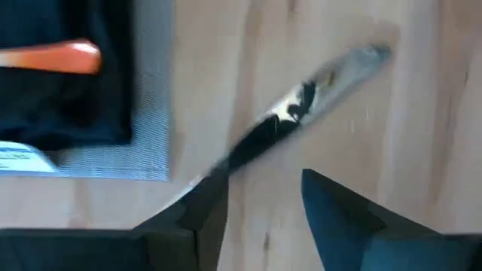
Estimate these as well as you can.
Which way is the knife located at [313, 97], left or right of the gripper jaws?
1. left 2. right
2
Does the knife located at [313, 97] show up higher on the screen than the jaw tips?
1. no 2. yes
2
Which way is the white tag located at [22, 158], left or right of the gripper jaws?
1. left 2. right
1
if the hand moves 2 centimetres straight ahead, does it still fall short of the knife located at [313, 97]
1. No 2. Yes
2
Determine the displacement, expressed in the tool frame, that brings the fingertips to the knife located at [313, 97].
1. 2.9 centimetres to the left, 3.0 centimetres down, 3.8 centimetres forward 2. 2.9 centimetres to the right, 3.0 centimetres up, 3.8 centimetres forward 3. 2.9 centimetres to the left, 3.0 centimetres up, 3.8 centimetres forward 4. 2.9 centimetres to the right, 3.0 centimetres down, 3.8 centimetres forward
2
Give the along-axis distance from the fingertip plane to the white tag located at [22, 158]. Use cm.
1.9 centimetres.
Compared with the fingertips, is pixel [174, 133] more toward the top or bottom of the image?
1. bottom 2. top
2
